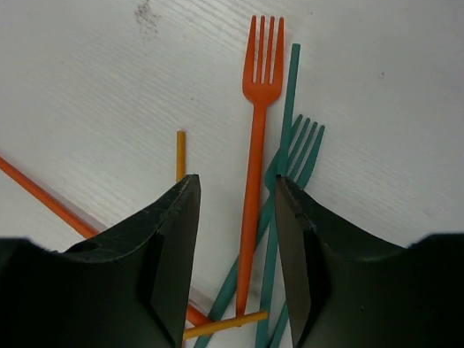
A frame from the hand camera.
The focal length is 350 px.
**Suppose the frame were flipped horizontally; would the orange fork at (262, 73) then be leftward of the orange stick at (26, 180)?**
Yes.

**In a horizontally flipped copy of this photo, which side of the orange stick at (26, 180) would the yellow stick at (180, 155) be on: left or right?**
Left.

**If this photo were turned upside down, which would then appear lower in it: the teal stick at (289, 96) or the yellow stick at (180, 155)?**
The teal stick.

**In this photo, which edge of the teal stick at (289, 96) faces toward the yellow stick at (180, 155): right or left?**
Left.

